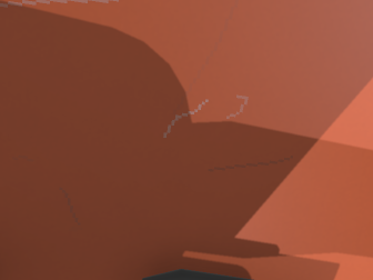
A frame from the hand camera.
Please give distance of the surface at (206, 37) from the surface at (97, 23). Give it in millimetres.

16

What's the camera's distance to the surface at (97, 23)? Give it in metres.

0.08

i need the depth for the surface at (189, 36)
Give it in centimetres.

8

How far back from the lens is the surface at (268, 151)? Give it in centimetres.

9

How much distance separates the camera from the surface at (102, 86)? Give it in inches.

3

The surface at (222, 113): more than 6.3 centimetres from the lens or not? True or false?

true

